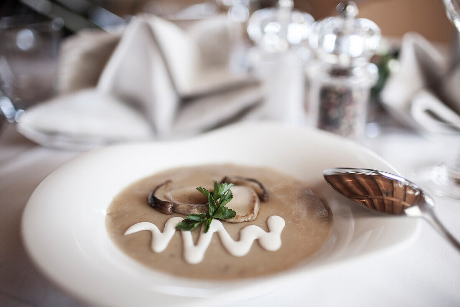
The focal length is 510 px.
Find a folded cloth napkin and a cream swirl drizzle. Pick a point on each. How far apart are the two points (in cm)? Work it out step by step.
Folded cloth napkin: at (143, 85), depth: about 46.3 cm
Cream swirl drizzle: at (206, 237), depth: about 28.9 cm
Gap across the image: about 12.7 cm
Depth gap = 46.3 - 28.9 = 17.4 cm
Total distance = sqrt(gap across the image^2 + depth gap^2) = sqrt(12.7^2 + 17.4^2) = 21.5 cm
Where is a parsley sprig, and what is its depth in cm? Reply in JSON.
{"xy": [212, 207], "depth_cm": 30.5}
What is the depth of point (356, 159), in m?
0.343
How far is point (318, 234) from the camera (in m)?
0.296
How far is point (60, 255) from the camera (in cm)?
25.2
